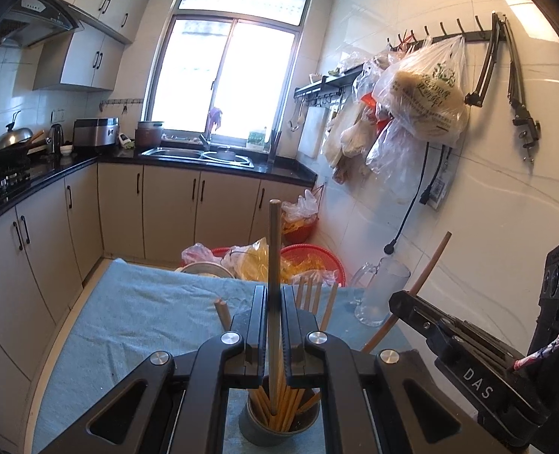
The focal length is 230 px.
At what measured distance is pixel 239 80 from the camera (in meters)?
1.630

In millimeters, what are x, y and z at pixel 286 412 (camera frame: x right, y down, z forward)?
(10, 217, 205)

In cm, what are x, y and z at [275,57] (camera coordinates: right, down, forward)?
(-2.9, -145.6, 158.6)

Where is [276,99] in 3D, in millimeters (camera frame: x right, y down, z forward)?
(-20, -1095, 1757)

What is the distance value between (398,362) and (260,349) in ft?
0.164

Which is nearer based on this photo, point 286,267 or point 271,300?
point 271,300

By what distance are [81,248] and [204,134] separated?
124.9cm

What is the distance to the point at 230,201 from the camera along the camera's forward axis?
140.7 centimetres

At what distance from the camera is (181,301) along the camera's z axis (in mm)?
418

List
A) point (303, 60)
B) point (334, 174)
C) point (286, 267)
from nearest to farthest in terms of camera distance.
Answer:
1. point (286, 267)
2. point (334, 174)
3. point (303, 60)

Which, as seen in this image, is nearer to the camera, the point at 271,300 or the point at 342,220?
the point at 271,300

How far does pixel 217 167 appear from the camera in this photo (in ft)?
4.284

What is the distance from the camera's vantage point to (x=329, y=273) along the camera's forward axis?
89.7 centimetres

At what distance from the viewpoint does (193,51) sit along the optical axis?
4.720 ft

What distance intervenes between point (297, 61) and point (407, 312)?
203.0cm

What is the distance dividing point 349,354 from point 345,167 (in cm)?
104.8

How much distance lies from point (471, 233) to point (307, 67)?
1.806 meters

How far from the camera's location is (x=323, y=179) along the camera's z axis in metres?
1.342

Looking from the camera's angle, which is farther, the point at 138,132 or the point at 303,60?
the point at 303,60

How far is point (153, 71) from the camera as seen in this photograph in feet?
4.527

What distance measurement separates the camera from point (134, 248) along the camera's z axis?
1405 mm

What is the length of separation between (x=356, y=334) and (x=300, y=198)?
2.981ft

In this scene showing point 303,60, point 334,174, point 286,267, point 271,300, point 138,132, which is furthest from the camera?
point 303,60
